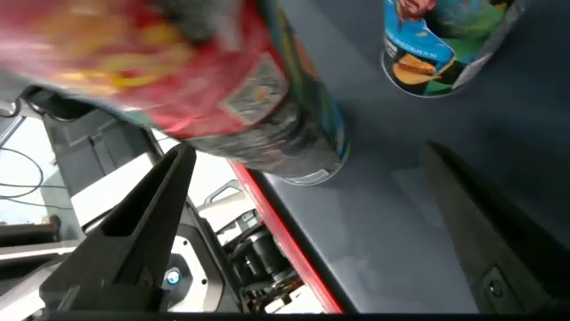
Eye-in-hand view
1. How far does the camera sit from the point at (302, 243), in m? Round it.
about 0.22 m
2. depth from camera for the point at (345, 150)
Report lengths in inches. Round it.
about 8 in
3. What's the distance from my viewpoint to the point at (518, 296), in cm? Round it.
about 7 cm
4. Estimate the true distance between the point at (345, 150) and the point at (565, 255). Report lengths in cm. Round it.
about 14 cm
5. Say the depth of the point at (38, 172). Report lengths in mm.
about 1664 mm
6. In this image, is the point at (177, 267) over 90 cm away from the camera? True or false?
false
